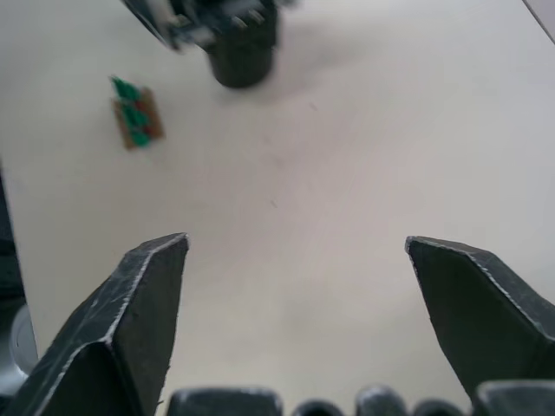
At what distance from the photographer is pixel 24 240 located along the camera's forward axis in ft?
0.696

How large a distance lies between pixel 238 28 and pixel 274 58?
0.061 m

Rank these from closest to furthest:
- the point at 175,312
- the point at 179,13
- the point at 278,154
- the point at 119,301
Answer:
1. the point at 119,301
2. the point at 175,312
3. the point at 179,13
4. the point at 278,154

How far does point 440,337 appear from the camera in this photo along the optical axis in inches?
3.42

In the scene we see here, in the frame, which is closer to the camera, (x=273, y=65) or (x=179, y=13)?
(x=179, y=13)

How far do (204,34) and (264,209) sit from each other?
0.339ft

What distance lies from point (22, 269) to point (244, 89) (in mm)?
185

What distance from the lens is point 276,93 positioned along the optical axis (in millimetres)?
234

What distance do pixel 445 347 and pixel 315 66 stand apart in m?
0.203

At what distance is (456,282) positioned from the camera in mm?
78

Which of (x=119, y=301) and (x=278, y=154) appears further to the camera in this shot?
(x=278, y=154)

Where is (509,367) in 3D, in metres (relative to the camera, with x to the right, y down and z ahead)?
(0.045, 0.032, 0.064)

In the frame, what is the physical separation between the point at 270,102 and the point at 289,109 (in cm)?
1.4

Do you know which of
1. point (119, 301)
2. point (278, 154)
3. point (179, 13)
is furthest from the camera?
point (278, 154)

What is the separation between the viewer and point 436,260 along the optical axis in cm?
8.5

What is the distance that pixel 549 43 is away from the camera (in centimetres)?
23.6

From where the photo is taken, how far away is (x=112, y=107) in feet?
0.772

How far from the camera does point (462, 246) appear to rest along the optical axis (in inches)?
3.18

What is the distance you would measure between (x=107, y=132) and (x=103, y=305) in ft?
0.659

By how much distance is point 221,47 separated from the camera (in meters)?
0.186

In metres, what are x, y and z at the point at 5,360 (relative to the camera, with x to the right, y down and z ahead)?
(-0.271, 0.156, 0.332)

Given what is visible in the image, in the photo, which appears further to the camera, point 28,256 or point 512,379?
point 28,256

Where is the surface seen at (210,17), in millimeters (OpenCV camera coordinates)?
(-34, -94, 169)
